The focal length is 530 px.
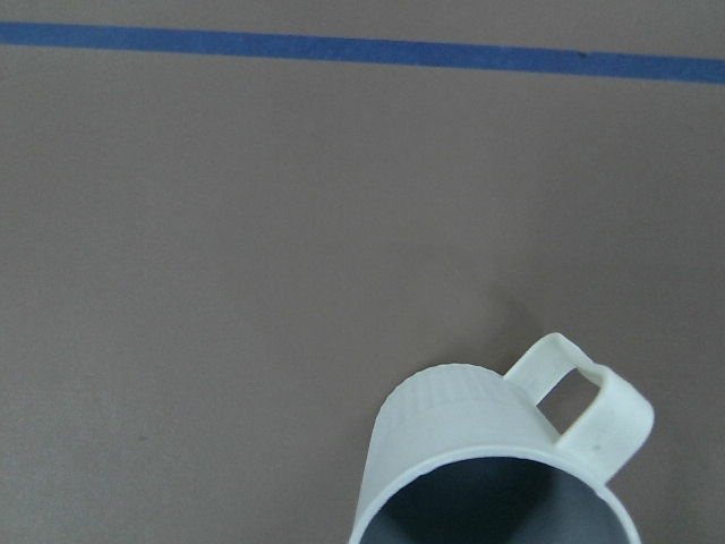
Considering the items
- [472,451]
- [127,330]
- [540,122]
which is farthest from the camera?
[127,330]

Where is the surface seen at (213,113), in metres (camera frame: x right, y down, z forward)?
(-0.066, -0.071, 0.233)

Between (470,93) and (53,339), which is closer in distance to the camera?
(470,93)

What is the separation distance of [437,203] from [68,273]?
6.80 inches

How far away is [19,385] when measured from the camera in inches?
9.89

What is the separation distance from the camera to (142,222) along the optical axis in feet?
0.79

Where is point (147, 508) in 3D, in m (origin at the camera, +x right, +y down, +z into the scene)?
(-0.103, 0.112, 0.252)

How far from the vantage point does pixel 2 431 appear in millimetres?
254

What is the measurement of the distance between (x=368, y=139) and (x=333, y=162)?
0.02 meters

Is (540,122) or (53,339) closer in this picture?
(540,122)

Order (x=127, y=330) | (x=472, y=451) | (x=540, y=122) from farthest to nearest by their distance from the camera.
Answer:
(x=127, y=330) > (x=540, y=122) > (x=472, y=451)

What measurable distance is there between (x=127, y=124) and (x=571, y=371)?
224mm

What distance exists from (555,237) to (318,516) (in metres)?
0.17

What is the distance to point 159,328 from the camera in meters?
0.24

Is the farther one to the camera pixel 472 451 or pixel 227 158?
pixel 227 158

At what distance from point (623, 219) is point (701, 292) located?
47 mm

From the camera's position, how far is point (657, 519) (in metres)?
0.23

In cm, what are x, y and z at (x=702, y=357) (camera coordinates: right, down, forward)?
(14.8, 3.6, 22.9)

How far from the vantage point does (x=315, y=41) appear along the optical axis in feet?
0.74

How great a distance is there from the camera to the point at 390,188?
0.23 m

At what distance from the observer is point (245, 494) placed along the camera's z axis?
24.8cm

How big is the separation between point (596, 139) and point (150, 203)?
0.649 ft

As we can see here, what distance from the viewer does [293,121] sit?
0.758 ft
